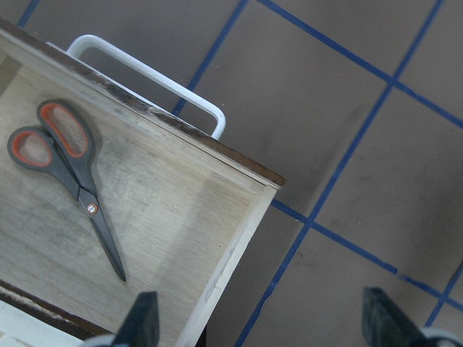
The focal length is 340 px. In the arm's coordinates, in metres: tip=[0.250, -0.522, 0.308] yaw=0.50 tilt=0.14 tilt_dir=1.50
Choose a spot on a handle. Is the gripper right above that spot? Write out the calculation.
Handle: at (84, 43)
Spot straight below the gripper: (233, 236)
Error right in the image ≈ -0.137 m
Error up in the image ≈ 0.189 m
Image right, in the arm's axes = (cos(yaw), sin(yaw)) = (cos(0.50), sin(0.50)) = (0.878, 0.479)
Image up, in the arm's axes = (-sin(yaw), cos(yaw)) = (-0.479, 0.878)
Move = error right × image right + error up × image up = -0.137 × (0.878, 0.479) + 0.189 × (-0.479, 0.878) = (-0.211, 0.100) m
Goal = tip + move = (0.250, -0.522) + (-0.211, 0.100) = (0.039, -0.422) m
Distance to move = √((-0.211)² + 0.100²) = 0.233 m
Lined up (within 0.02 m)? 0.233 ≥ 0.02, so no
